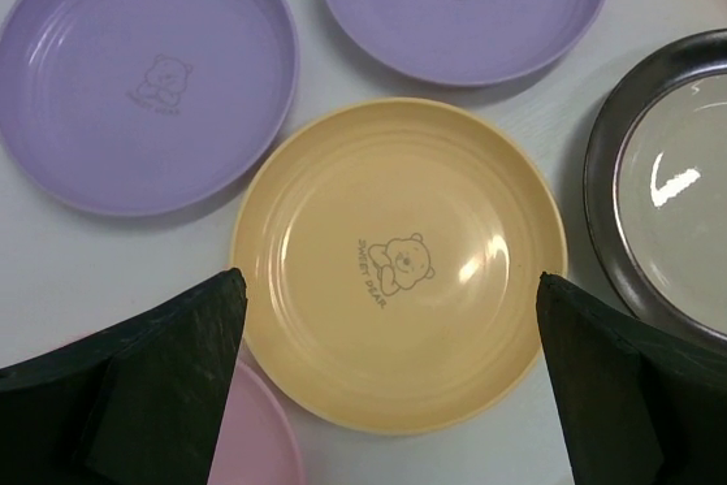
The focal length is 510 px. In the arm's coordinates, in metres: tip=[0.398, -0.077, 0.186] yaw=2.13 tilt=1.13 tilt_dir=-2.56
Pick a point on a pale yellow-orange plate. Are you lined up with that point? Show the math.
Pale yellow-orange plate: at (399, 234)
Spot straight below the gripper: (417, 322)
Gap right in the picture ≈ -0.010 m
Gap up in the picture ≈ 0.055 m
Picture right, in the arm's axes = (cos(yaw), sin(yaw)) = (cos(2.13), sin(2.13)) = (-0.531, 0.848)
Picture up, in the arm's axes = (-sin(yaw), cos(yaw)) = (-0.848, -0.531)
Move = gap right × picture right + gap up × picture up = -0.010 × (-0.531, 0.848) + 0.055 × (-0.848, -0.531) = (-0.041, -0.038) m
New position = tip + move = (0.398, -0.077) + (-0.041, -0.038) = (0.357, -0.115) m
Length of the move = √((-0.041)² + (-0.038)²) = 0.056 m
Lined up (within 0.02 m)? 0.056 ≥ 0.02, so no
